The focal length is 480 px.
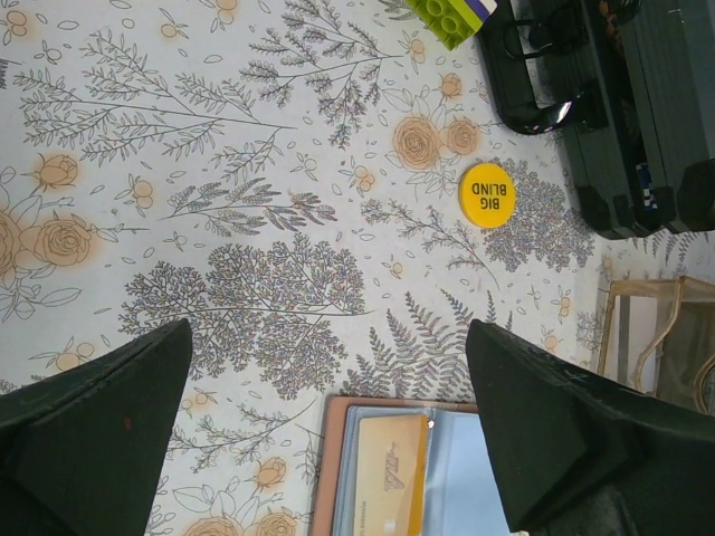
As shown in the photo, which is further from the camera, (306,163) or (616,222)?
(616,222)

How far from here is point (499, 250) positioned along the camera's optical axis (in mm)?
383

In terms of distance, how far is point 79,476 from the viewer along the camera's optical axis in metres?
0.082

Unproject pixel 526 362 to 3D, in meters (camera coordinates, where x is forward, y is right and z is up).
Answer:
(0.107, 0.037, -0.021)

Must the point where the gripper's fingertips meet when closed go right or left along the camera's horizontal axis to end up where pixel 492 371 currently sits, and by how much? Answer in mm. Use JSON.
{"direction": "right", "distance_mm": 44}

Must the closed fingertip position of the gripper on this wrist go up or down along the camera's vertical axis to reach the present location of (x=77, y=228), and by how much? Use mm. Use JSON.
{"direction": "up", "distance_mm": 43}

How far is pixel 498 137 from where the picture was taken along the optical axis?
385mm

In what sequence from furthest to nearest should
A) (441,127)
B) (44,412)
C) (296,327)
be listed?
(441,127)
(296,327)
(44,412)

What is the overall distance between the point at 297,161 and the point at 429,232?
110 millimetres

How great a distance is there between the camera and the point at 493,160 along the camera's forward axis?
382 mm

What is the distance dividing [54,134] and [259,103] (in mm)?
120

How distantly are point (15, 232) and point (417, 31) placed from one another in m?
0.296

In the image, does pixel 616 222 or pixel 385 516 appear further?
pixel 616 222

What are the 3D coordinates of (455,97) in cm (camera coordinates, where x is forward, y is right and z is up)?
(36.9, 7.4, 12.9)

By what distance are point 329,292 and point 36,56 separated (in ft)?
0.710

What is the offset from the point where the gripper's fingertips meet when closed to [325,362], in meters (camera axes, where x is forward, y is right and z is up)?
(0.172, -0.013, -0.043)

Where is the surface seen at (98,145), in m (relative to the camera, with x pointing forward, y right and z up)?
(0.268, -0.148, 0.070)

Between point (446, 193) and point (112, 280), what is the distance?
23.6 cm

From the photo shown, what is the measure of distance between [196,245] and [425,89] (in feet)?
0.661

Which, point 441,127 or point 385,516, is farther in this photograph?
point 441,127

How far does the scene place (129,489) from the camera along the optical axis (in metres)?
0.102

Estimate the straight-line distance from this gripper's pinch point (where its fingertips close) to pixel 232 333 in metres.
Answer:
0.164

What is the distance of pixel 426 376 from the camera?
0.353 meters

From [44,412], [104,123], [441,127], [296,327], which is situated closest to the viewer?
[44,412]

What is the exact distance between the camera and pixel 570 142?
403mm

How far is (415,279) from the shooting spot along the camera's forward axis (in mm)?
351

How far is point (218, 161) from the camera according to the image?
0.295 m
